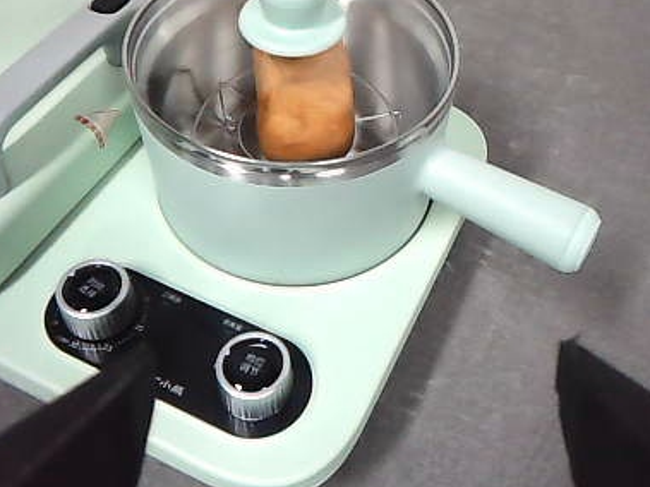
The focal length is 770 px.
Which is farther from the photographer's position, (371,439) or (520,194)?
(371,439)

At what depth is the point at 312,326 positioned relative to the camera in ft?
1.244

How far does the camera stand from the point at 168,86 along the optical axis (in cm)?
39.0

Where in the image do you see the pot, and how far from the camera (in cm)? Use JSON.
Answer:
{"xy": [309, 213], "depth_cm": 34.3}

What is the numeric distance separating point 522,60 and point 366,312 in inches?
11.52

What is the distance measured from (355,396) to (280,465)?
0.148 ft

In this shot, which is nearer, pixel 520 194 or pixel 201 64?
pixel 520 194

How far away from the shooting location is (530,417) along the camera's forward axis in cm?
41.2

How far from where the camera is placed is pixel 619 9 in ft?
2.031

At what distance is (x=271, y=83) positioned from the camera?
35.7 cm

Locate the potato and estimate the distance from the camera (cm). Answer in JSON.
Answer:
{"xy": [304, 100], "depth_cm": 35.7}

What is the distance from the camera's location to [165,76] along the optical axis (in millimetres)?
386

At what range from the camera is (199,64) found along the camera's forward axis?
16.00 inches

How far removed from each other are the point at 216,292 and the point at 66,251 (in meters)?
0.082

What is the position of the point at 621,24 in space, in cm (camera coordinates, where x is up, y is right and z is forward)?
(17.7, 24.0, 60.7)

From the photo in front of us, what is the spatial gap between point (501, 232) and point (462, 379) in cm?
10.5

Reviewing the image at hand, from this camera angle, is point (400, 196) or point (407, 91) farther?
point (407, 91)

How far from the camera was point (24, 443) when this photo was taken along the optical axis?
0.093 meters

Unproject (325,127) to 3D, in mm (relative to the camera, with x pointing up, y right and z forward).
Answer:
(55, 0, 362)
